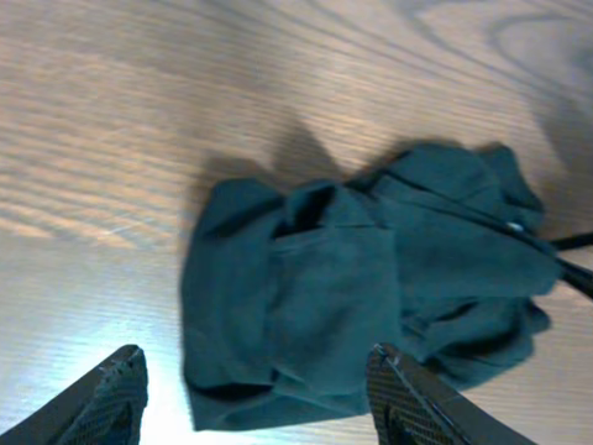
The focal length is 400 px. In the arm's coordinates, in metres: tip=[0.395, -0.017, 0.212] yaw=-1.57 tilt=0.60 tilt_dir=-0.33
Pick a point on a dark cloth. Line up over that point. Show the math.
Dark cloth: at (307, 271)
Spot straight below the gripper: (198, 301)
Offset right in the picture: about 0.066 m
Offset up in the picture: about 0.020 m
Picture right, in the arm's axes = (cos(yaw), sin(yaw)) = (cos(-1.57), sin(-1.57)) = (0.001, -1.000)
Picture up, in the arm's axes = (-sin(yaw), cos(yaw)) = (1.000, 0.001)
Move = offset right * picture right + offset up * picture up = 0.066 * (0.001, -1.000) + 0.020 * (1.000, 0.001) = (0.020, -0.066) m
Target = tip + move = (0.395, -0.017) + (0.020, -0.066) = (0.415, -0.083) m
Distance to move = sqrt(0.020^2 + (-0.066)^2) = 0.069 m
Lined up before moving (within 0.02 m)? 0.069 >= 0.02, so no
